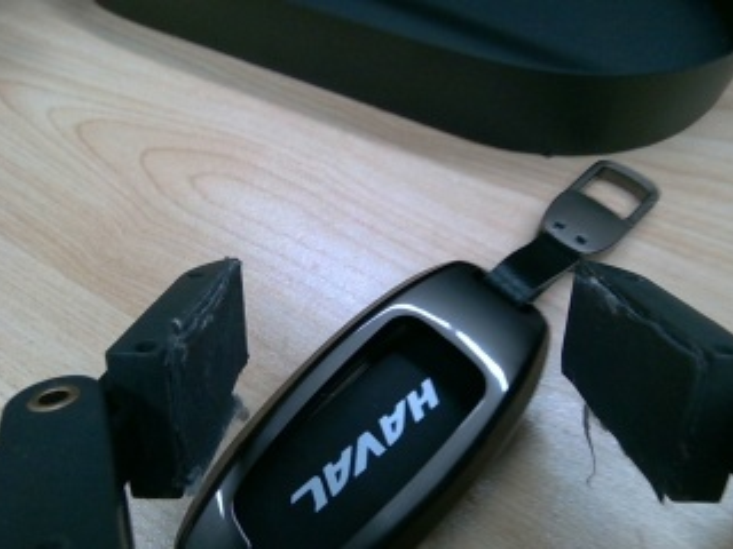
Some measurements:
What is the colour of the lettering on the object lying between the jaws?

The lettering is white.

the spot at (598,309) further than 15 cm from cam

No.

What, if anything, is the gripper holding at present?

The gripper does not appear to be holding anything.

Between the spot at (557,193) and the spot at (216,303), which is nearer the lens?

The spot at (216,303).

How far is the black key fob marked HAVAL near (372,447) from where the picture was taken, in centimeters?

9.2 cm.

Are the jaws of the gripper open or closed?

Open

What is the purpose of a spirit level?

A spirit level is used to check whether a surface is perfectly horizontal or vertical.

